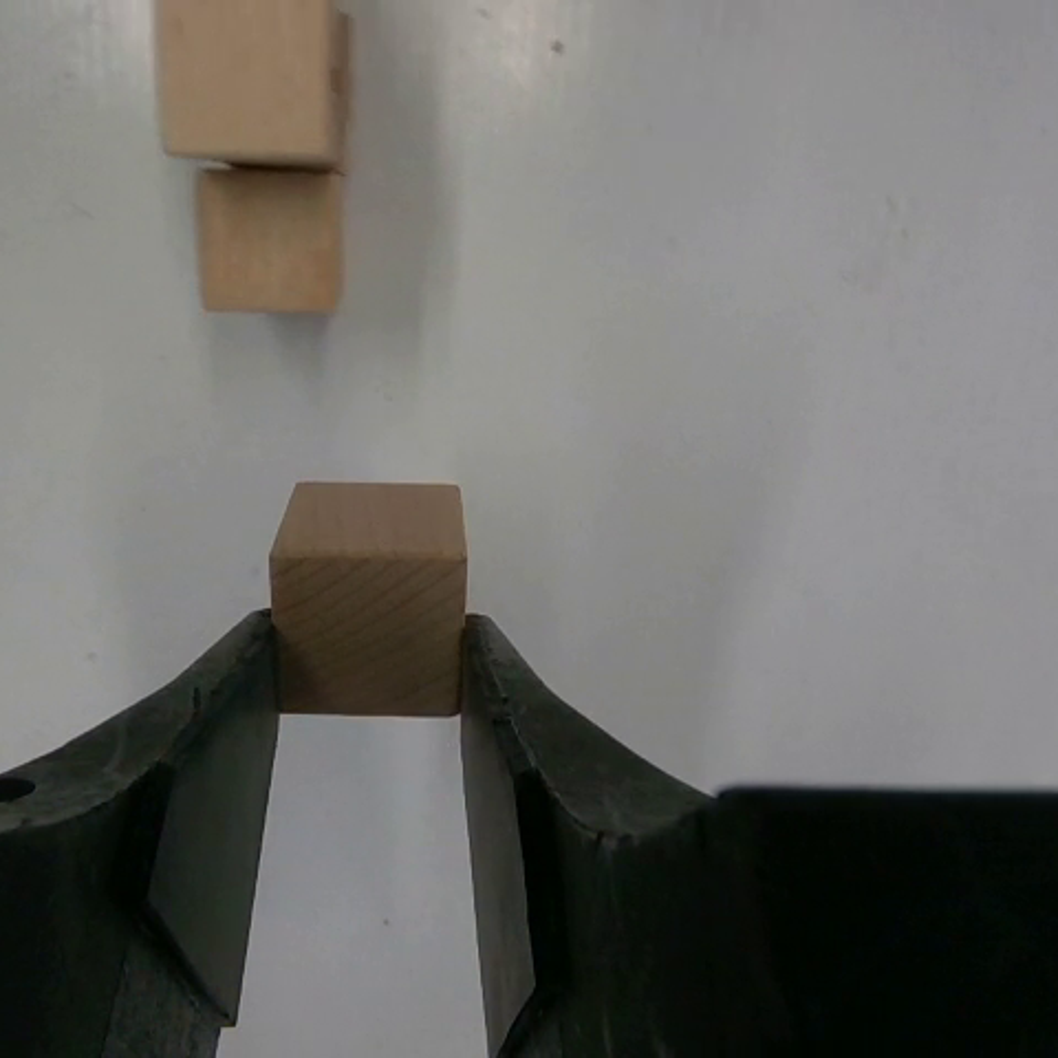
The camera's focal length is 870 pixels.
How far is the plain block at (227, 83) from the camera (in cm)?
15.1
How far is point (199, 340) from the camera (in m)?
0.27
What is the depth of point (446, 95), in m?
0.24
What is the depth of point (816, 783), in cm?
33.1
